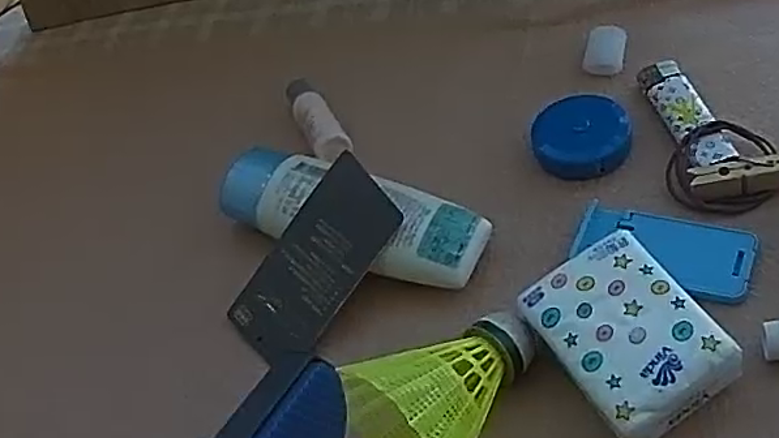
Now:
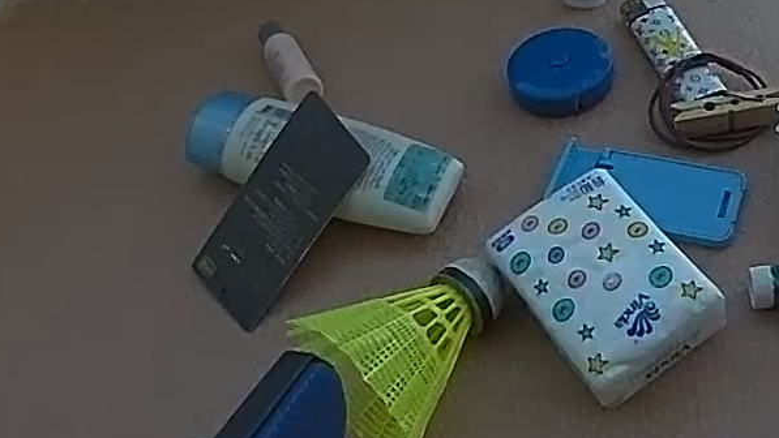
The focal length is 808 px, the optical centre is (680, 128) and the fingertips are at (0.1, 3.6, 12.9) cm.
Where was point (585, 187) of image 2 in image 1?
[610, 247]
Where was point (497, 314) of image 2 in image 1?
[528, 365]
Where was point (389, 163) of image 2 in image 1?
[422, 221]
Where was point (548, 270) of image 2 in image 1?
[577, 324]
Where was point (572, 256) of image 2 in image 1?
[599, 311]
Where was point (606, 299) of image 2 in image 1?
[631, 351]
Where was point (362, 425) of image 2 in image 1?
out of view
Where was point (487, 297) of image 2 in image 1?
[518, 349]
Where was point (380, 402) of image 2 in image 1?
out of view
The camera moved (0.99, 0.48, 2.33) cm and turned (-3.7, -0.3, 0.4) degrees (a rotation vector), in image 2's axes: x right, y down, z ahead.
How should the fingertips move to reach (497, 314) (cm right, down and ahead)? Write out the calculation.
Same point in image 1: (528, 365)
Lens distortion: small
Without the rotation = (528, 365) rotated by (3.7, 0.3, -0.4) degrees = (536, 310)
Disparity in x = 536 − 497 = 39 px
Pixels from centre = 536 − 680 = -144 px
Depth = (focal length × move right − pixels from centre × move ahead) ÷ disparity = (808 × 0.99 − (-144) × 2.33) ÷ 39 = (799.92 − (-335.52)) ÷ 39 = 1135.44 ÷ 39 = 29.1 cm
Right of the camera ≈ -6.9 cm
Down from the camera ≈ 7.0 cm
Offset = (right, down, depth) − fingertips = (-6.9, 7.0, 29.1) − (0.1, 3.6, 12.9) = (-7.0, 3.4, 16.2) cm
Between the fingers? no
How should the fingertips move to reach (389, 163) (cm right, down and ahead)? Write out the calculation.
Same point in image 1: (422, 221)
Lens distortion: too large to triangulate
Estimated depth ≈ 32.6 cm
Right of the camera ≈ -12.3 cm
Down from the camera ≈ 1.5 cm
Offset = (right, down, depth) − fingertips = (-12.3, 1.5, 32.6) − (0.1, 3.6, 12.9) = (-12.4, -2.1, 19.7) cm
Between the fingers? no
